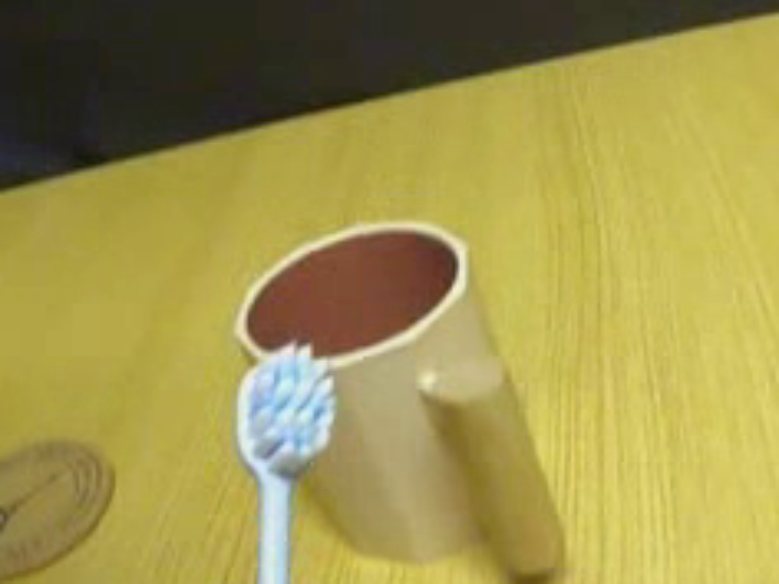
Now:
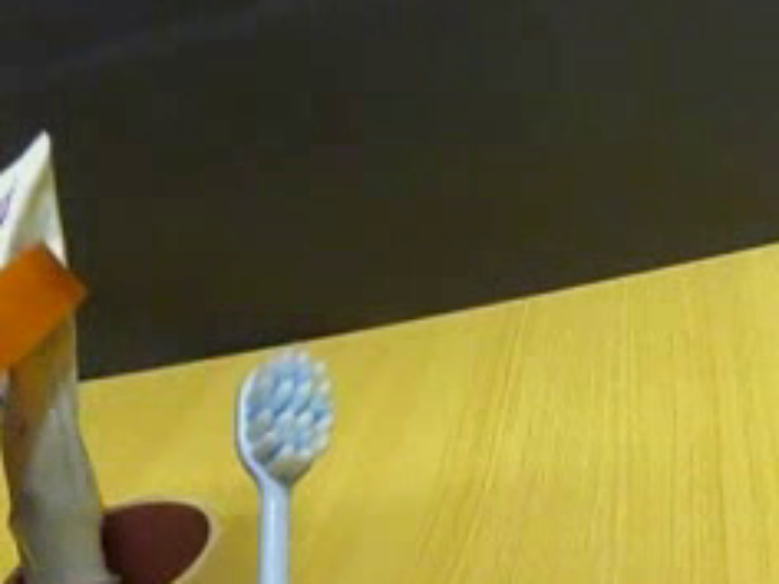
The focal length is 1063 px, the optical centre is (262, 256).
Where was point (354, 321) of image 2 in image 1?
[403, 88]
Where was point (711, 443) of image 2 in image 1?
out of view
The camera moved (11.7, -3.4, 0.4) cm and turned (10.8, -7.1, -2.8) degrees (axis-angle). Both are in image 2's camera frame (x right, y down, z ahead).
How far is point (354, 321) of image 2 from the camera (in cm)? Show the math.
In image 1: (403, 88)
Lens distortion: too large to triangulate
Depth ~ 65.1 cm
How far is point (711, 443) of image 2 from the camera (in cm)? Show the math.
In image 1: out of view, so can't triangulate
Depth ~ 38.5 cm
